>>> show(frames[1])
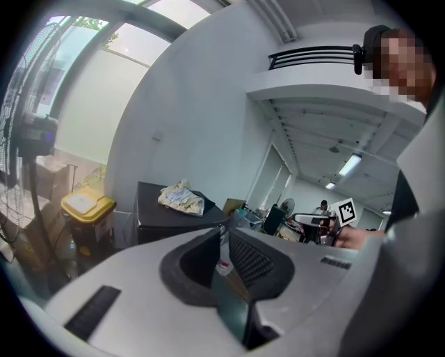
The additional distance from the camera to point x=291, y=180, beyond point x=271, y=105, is 3.4 metres.
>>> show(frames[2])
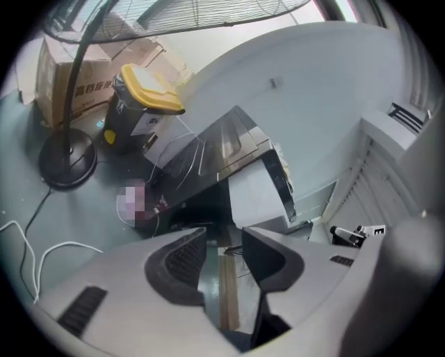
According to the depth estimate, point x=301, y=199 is 1.8 metres from the camera.
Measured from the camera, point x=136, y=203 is 0.5 metres away.
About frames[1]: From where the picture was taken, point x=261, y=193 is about 3.3 metres away.
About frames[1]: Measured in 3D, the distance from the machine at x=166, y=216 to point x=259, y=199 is 3.3 metres.
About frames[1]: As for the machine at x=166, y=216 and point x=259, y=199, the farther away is point x=259, y=199.
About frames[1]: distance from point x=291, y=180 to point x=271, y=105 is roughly 4.6 metres
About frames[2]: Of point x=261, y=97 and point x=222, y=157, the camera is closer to point x=222, y=157.
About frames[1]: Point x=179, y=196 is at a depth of 0.6 metres.
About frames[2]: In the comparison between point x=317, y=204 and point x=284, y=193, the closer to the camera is point x=284, y=193.
